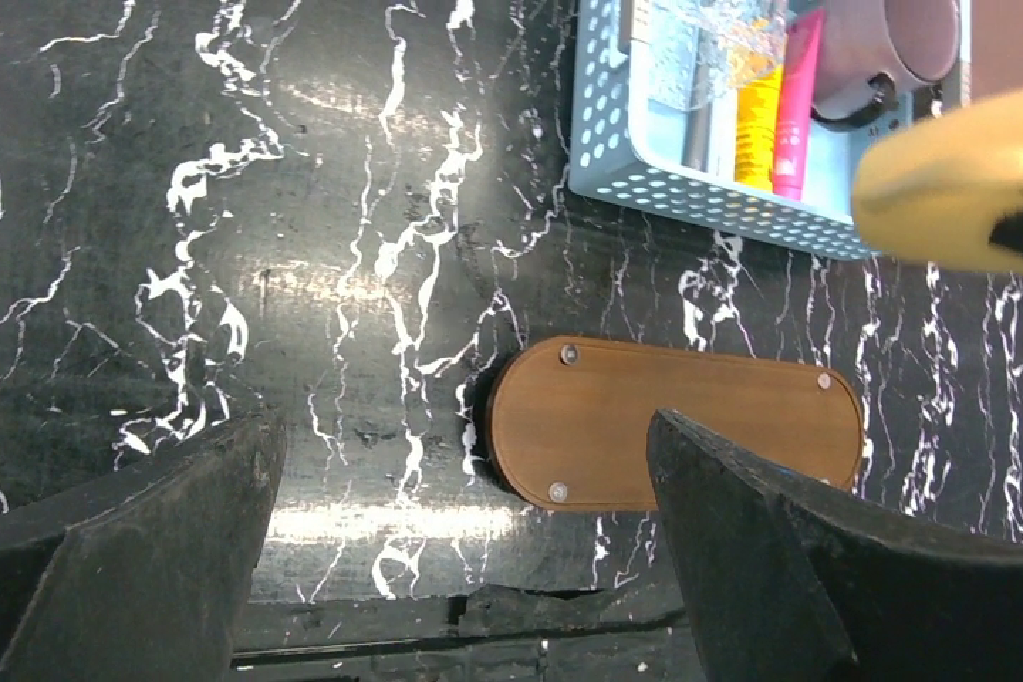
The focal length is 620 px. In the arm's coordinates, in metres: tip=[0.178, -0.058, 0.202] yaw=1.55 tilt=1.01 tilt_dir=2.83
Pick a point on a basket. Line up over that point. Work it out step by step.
Basket: at (628, 171)
Spot straight below the gripper: (318, 404)
Offset right in the picture ≈ 0.155 m
Offset up in the picture ≈ 0.129 m
Picture right, in the arm's axes = (cos(yaw), sin(yaw)) = (cos(1.55), sin(1.55)) = (0.021, 1.000)
Picture up, in the arm's axes = (-sin(yaw), cos(yaw)) = (-1.000, 0.021)
Move = offset right × picture right + offset up × picture up = 0.155 × (0.021, 1.000) + 0.129 × (-1.000, 0.021) = (-0.126, 0.158) m
Target = tip + move = (0.178, -0.058) + (-0.126, 0.158) = (0.052, 0.100) m
Length of the move = √((-0.126)² + 0.158²) = 0.202 m
Lined up to begin with (within 0.02 m)? 0.202 ≥ 0.02, so no
